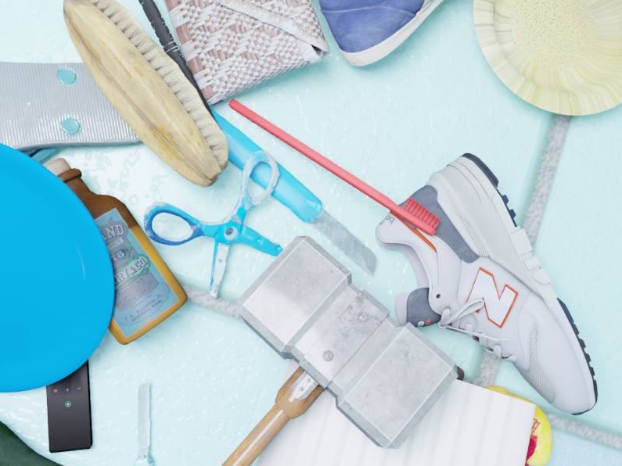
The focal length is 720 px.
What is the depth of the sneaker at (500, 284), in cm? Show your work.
Edge pixels: (442, 168), (577, 414)
True span across the line of sight: about 24.4 cm
Span in the image = sqrt((577 - 442)^2 + (414 - 168)^2) = 281 px
Depth = focal length * true span / span in the image = 720 * 24.4 / 281 = 62.5 cm
